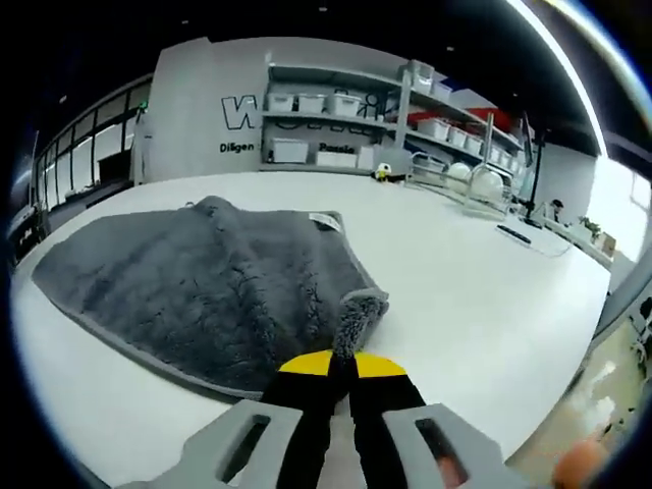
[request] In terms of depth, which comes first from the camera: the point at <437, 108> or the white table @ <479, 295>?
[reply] the white table @ <479, 295>
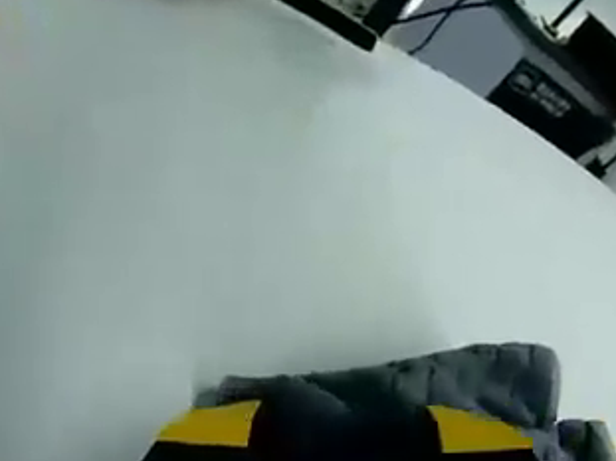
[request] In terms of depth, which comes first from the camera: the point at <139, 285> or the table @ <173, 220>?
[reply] the point at <139, 285>
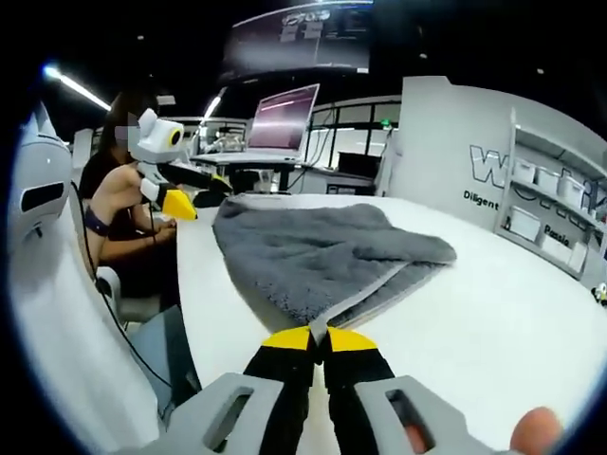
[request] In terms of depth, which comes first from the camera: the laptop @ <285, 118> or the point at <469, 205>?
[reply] the laptop @ <285, 118>
